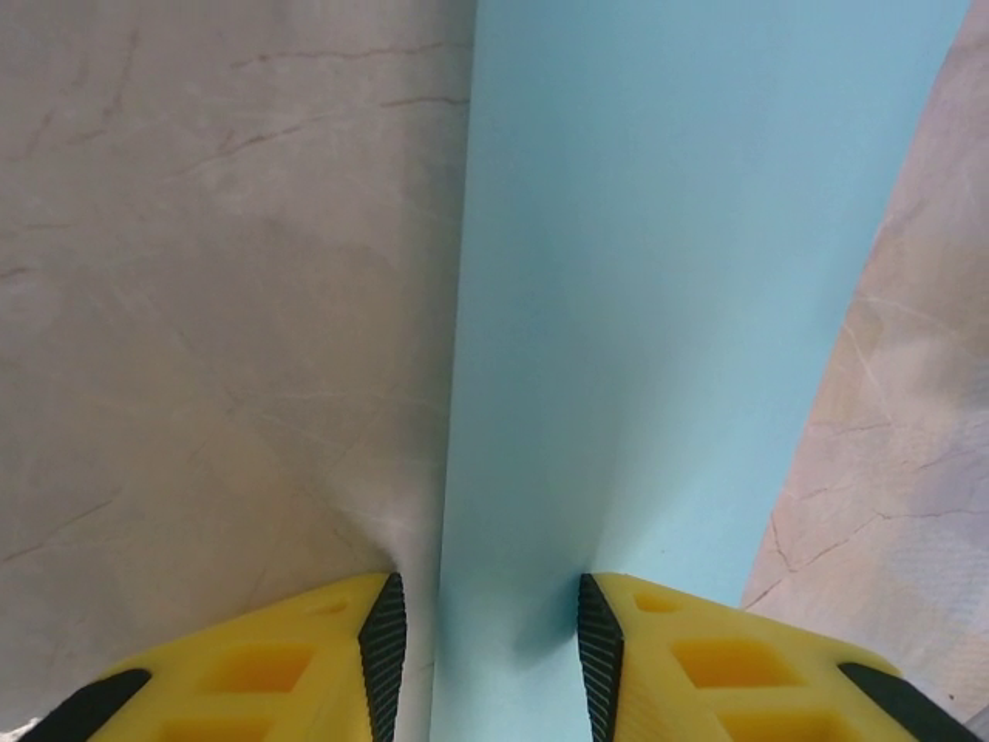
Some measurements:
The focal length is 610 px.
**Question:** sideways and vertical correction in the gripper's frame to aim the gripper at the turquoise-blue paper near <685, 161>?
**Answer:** Right by 2.6 centimeters; up by 6.2 centimeters

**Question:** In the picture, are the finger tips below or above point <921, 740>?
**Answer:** Above

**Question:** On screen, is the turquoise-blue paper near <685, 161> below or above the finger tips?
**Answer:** Above

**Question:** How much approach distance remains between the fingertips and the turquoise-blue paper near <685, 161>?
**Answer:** 1.9 centimeters

